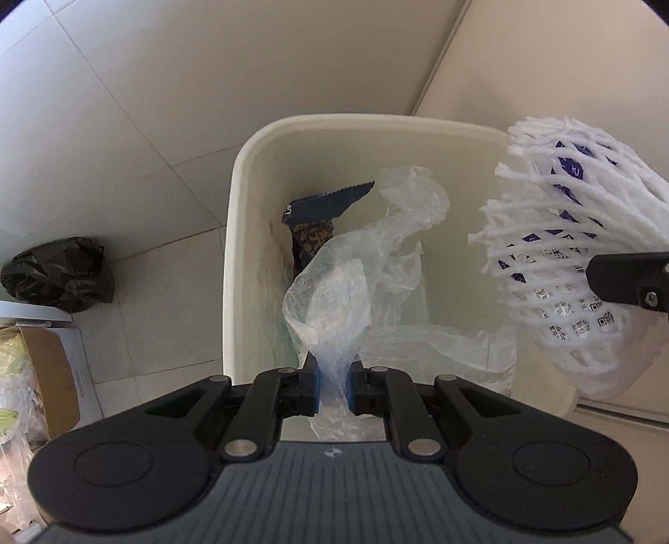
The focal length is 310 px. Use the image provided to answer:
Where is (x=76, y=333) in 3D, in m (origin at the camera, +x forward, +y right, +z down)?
(0.564, -0.628, 0.120)

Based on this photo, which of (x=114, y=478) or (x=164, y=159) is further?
(x=164, y=159)

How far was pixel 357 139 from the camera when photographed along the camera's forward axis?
210 mm

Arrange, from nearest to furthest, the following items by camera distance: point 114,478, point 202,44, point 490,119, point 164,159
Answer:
point 114,478
point 202,44
point 490,119
point 164,159

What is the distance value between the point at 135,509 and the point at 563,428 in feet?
0.294

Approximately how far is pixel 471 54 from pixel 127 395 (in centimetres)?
85.8

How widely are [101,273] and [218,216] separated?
26.9 centimetres

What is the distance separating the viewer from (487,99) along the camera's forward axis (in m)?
0.230

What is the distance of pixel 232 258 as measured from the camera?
0.527 feet

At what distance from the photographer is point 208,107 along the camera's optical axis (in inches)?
11.01

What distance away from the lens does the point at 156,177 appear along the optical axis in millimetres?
371

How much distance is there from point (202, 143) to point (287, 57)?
6.32 inches

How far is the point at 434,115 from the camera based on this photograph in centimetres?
33.1

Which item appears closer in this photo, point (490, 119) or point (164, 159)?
point (490, 119)

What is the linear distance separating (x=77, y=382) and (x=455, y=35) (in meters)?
0.919

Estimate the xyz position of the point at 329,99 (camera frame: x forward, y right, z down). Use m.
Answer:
(0.326, -0.003, -0.221)

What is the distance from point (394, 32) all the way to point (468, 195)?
18.3 centimetres

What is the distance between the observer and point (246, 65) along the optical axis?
9.32 inches

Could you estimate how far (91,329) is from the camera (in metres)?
0.583

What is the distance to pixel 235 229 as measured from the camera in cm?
16.4

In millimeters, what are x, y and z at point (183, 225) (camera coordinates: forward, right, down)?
(558, -294, -115)

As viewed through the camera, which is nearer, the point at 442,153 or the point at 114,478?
the point at 114,478

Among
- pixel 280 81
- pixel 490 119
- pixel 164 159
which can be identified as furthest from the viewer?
pixel 164 159
